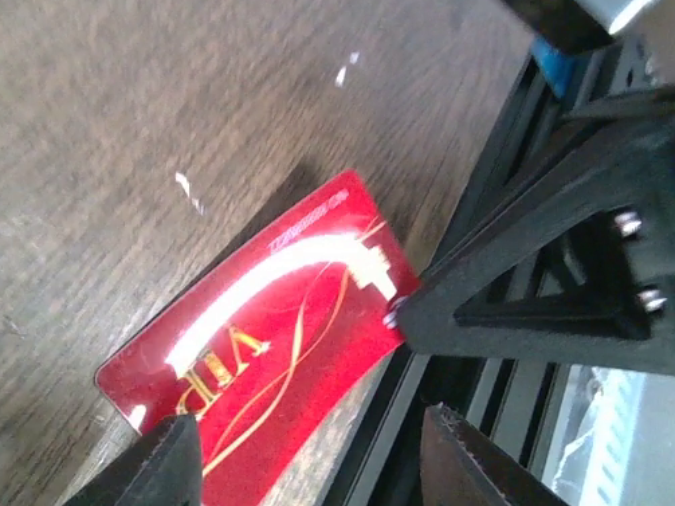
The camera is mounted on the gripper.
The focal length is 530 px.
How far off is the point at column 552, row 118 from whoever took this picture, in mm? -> 285
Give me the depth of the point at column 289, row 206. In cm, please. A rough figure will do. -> 15
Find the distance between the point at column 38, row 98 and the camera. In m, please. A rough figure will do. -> 0.11
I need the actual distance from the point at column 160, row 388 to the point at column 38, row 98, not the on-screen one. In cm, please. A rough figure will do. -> 7
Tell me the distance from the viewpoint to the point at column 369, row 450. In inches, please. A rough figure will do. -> 7
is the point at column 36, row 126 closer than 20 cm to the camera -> Yes.
